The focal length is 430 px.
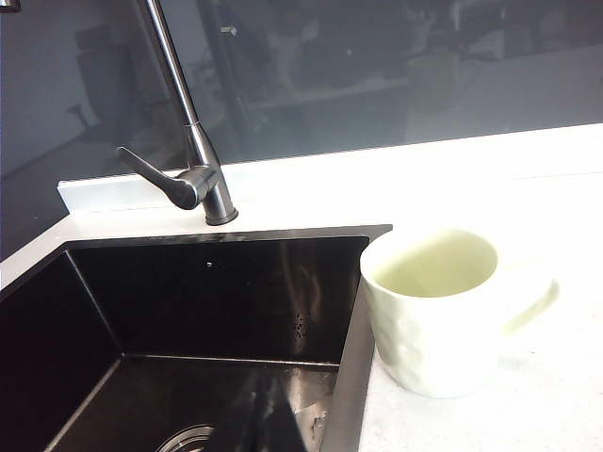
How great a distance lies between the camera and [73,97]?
0.668m

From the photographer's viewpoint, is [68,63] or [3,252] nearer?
[68,63]

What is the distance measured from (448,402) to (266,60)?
0.466 m

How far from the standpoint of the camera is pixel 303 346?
0.582 meters

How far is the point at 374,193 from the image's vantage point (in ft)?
1.943

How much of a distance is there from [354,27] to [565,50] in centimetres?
24.4

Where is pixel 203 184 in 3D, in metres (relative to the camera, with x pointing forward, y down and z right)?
(0.552, -0.052, -0.133)

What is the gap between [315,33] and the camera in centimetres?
54.2

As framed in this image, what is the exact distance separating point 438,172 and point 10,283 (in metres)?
0.585

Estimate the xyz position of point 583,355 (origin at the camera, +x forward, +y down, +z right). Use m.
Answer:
(0.297, 0.091, 0.192)

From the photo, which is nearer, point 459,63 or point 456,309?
point 456,309

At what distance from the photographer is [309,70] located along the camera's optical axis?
0.566 meters

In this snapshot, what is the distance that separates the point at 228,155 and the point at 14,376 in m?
0.405

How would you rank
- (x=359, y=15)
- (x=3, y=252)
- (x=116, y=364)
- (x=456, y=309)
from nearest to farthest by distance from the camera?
(x=456, y=309), (x=359, y=15), (x=116, y=364), (x=3, y=252)

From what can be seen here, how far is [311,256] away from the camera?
0.510 m

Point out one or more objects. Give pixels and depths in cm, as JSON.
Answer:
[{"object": "sink", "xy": [189, 293], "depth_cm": 58.7}, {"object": "mug", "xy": [433, 312], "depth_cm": 24.8}]

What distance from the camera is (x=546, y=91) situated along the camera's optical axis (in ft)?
1.695

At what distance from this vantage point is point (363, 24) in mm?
525
